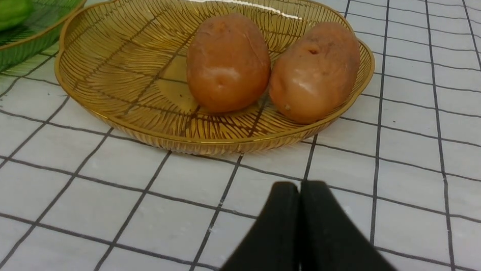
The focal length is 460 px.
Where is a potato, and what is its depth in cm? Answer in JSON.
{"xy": [228, 58], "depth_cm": 32.9}
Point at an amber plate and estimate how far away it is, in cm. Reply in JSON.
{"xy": [126, 35], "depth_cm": 42.5}
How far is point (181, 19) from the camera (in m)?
0.455
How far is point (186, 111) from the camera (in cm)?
36.1
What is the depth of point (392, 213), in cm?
30.0
